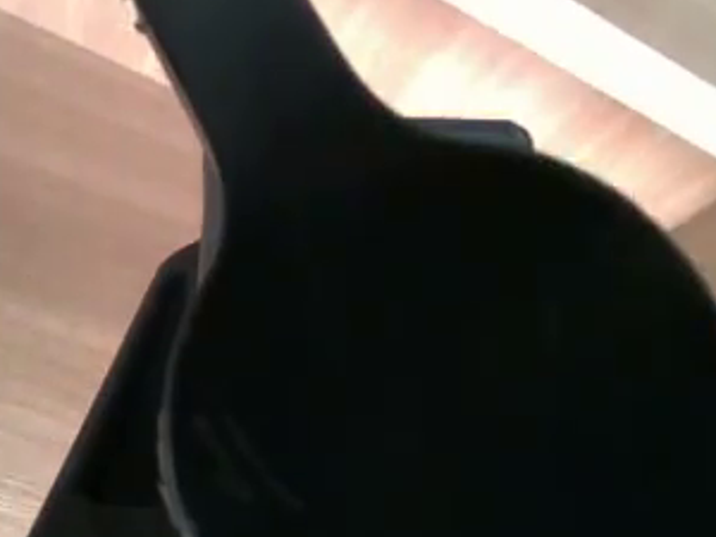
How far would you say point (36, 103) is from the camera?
18.75 inches

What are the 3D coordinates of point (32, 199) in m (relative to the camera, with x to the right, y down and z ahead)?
(-0.192, -0.041, 0.439)

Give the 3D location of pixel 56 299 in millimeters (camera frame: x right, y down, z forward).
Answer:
(-169, 17, 415)

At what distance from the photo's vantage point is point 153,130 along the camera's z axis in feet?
1.71

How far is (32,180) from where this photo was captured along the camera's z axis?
1.463 feet

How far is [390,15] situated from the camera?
48.8cm

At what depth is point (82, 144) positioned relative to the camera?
0.48 metres

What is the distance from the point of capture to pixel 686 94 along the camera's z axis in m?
0.34

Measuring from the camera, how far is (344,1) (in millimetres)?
481

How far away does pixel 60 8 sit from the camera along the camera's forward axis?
0.49m

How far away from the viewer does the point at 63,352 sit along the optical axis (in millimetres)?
402
